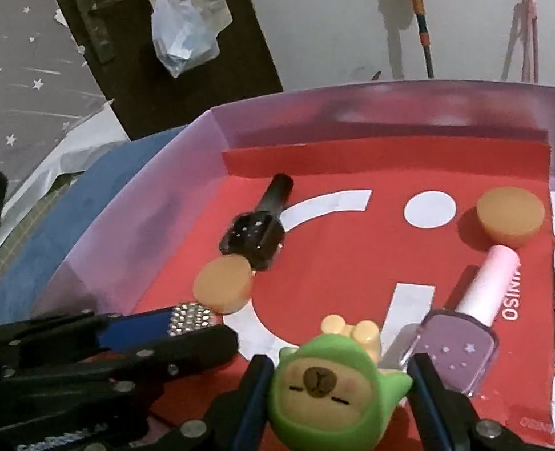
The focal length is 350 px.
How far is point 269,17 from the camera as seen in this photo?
4.313 ft

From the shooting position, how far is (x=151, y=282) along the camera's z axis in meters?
0.25

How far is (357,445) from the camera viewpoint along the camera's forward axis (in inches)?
3.18

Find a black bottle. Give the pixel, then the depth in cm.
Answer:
[259, 229], 21.7 cm

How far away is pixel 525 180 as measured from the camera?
17.9 cm

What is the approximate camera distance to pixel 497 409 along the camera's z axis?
0.342 ft

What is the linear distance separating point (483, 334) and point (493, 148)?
130 millimetres

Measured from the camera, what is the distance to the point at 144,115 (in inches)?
37.36

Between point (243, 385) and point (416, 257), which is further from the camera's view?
point (416, 257)

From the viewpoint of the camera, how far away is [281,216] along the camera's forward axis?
0.25 m

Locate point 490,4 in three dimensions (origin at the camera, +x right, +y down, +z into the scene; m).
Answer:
(0.664, -0.797, 0.860)

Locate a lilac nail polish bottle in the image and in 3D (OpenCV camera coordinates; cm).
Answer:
[459, 335], at (6.9, 4.1, 11.6)

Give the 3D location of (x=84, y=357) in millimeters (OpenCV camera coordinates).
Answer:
(-107, 65, 158)

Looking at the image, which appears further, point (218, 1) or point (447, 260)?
point (218, 1)

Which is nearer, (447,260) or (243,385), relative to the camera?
(243,385)

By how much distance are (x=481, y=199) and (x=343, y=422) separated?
143mm

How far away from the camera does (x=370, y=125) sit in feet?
0.76

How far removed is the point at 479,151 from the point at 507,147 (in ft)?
0.06

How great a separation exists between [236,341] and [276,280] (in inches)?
2.24

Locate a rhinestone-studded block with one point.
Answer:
(190, 319)
